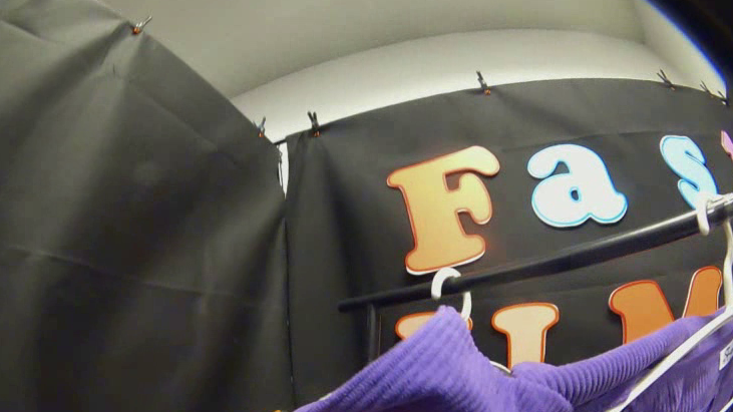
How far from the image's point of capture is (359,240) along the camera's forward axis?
30.12 inches

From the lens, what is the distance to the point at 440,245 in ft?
2.197

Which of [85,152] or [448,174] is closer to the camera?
[85,152]

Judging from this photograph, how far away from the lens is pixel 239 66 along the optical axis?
70.42 inches

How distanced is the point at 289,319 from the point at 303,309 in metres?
0.048

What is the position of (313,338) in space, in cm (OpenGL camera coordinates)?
(-11.5, -34.8, -67.7)

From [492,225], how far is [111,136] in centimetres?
74.4

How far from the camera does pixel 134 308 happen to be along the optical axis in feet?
1.152

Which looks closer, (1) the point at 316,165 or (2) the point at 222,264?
(2) the point at 222,264

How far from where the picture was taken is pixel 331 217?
84.1 centimetres

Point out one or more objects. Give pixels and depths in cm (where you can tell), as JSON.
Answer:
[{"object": "purple garment", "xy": [458, 398]}, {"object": "rail", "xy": [559, 258], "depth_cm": 20.9}]

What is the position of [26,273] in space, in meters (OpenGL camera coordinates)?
(-0.388, -0.066, -0.204)

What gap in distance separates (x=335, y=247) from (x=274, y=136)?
538mm

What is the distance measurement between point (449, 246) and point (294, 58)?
5.911 ft

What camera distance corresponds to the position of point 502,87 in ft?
2.800

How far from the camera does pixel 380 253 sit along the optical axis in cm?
72.3

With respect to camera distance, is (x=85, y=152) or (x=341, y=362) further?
(x=341, y=362)

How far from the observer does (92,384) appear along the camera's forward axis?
22.9cm
